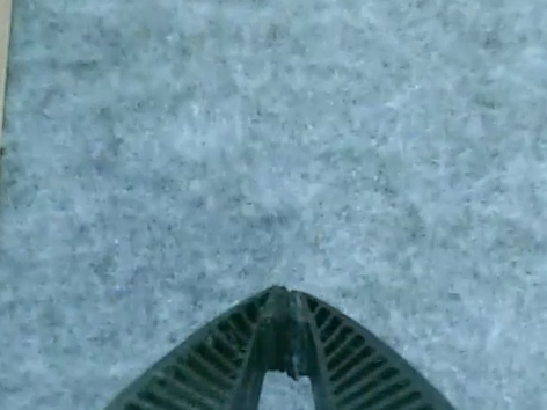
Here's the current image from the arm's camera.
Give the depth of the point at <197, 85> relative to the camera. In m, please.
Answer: 0.149
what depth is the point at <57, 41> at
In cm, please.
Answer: 15.7
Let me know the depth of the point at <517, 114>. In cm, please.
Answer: 13.4
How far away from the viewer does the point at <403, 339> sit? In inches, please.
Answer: 5.1
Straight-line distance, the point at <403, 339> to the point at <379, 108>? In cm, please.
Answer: 6.2
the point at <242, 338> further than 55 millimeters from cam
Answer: yes
